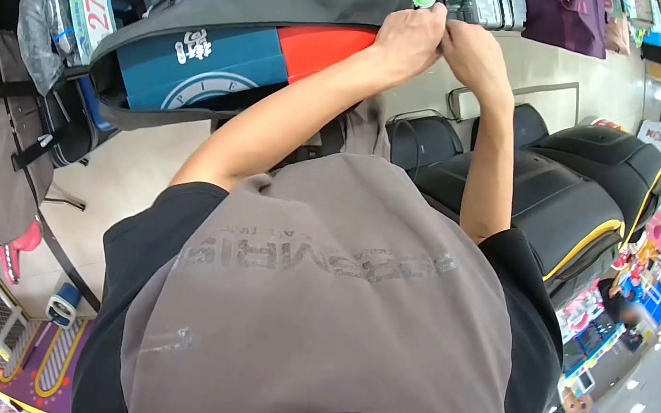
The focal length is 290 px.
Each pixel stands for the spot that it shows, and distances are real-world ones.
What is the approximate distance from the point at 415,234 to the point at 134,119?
398mm

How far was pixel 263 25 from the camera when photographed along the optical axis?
0.321 meters

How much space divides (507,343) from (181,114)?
459mm

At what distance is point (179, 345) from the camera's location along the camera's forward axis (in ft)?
0.452

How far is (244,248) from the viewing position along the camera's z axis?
0.189 m

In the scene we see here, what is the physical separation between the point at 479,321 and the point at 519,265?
0.457 ft

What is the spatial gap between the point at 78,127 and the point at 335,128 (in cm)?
84.2

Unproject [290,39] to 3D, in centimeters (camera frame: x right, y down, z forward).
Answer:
(-5.0, -23.1, 35.4)

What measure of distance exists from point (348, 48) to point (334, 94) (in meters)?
0.123

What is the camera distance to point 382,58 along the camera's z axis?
310mm

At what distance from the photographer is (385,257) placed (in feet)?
0.748

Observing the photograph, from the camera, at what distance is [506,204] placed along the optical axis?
0.361 m

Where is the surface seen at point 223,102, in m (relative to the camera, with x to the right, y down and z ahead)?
(-0.147, -0.145, 0.370)

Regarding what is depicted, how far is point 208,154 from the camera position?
0.260 meters

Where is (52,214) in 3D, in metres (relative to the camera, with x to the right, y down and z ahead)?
(-1.989, 0.097, 1.397)

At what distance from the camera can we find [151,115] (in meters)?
0.344

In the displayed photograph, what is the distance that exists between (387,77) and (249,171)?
0.626 ft

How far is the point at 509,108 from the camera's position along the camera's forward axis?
0.311 m
